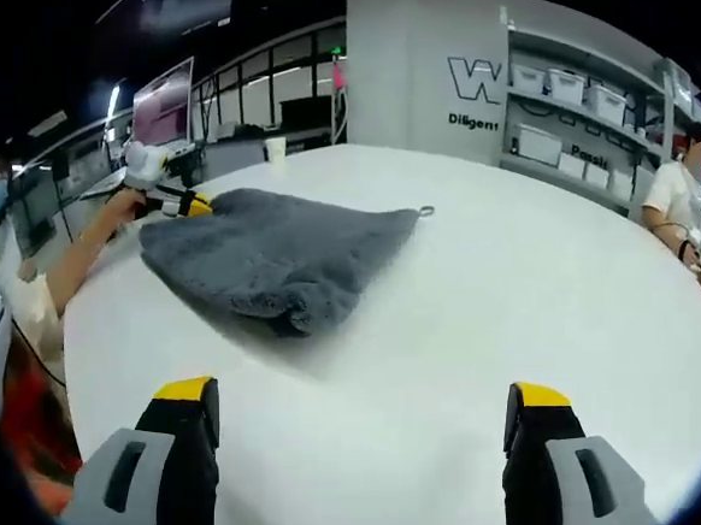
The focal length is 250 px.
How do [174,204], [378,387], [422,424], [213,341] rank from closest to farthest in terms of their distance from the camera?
1. [422,424]
2. [378,387]
3. [213,341]
4. [174,204]

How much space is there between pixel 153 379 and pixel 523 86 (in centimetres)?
236.3

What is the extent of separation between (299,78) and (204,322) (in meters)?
4.194

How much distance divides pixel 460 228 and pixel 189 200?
1.465 feet

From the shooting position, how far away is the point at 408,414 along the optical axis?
0.451 ft

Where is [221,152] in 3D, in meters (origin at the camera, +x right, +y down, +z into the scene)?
(-1.329, -1.138, 2.203)

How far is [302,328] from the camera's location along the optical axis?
6.23 inches

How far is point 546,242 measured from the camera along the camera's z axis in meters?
0.323

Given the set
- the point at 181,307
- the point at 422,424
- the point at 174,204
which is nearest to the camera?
the point at 422,424

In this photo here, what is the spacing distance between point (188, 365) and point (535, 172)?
2.547 m

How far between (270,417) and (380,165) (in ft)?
2.255

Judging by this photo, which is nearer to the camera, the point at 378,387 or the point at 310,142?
the point at 378,387

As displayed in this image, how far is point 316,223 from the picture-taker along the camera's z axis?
32.2 centimetres

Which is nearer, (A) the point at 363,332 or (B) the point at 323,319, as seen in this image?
(B) the point at 323,319

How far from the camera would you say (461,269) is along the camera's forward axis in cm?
26.8

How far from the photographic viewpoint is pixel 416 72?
1959mm

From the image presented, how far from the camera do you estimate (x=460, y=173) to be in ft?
2.131

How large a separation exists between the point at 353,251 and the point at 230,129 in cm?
316.5

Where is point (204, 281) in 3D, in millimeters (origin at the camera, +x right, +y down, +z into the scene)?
(-145, 18, 223)

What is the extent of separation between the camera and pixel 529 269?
26.4 centimetres

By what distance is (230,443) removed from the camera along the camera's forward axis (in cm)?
11.7

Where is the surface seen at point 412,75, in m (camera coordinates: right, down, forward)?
(0.604, -1.871, 1.983)

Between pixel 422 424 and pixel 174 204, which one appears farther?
pixel 174 204
